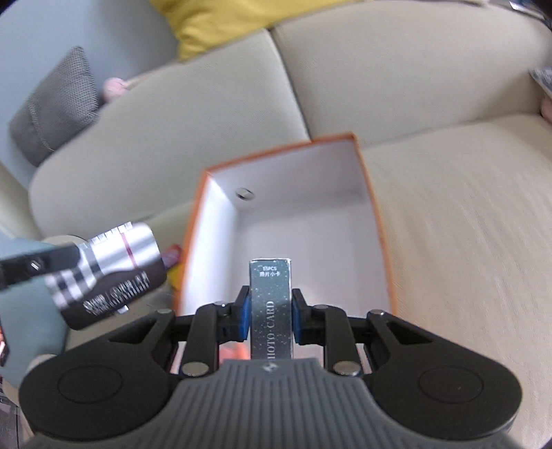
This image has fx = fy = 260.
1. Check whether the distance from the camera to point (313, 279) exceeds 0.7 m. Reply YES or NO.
NO.
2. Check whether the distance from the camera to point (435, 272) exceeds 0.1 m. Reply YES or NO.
YES.
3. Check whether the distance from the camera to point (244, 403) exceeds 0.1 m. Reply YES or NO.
NO.
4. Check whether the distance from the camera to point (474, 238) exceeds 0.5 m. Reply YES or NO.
NO.
